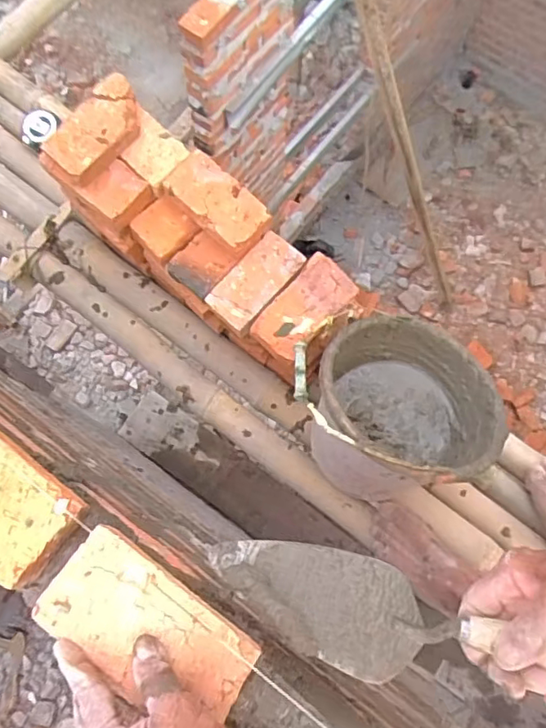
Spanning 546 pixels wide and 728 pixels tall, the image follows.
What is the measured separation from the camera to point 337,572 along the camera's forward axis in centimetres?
48.2

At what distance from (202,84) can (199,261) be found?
1143 millimetres

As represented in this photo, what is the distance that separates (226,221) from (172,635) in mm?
630

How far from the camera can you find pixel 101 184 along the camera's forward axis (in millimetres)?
883

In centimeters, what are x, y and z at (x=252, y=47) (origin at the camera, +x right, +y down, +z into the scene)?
(-6.6, -100.5, 178.4)

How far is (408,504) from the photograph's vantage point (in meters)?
0.946

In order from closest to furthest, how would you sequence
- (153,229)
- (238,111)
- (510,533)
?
1. (153,229)
2. (510,533)
3. (238,111)

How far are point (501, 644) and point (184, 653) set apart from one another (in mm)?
227

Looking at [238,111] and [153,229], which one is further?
[238,111]

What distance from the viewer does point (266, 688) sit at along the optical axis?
1.479 ft

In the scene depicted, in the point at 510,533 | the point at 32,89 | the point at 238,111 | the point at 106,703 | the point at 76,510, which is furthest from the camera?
the point at 238,111

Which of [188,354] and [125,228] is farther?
[188,354]

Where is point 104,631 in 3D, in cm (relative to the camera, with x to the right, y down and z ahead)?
(-12.5, 19.7, 41.6)

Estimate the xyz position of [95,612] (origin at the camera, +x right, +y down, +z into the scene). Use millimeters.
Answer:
(-133, 185, 420)

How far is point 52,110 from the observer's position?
118.5cm

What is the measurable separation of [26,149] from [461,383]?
3.255ft

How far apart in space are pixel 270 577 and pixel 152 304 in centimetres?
67.8

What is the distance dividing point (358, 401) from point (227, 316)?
26.1 cm

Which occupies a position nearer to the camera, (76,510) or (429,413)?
(76,510)

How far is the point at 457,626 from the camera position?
1.409 feet

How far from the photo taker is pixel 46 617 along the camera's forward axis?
419 millimetres

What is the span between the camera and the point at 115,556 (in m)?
0.431

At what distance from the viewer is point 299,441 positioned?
3.310 ft
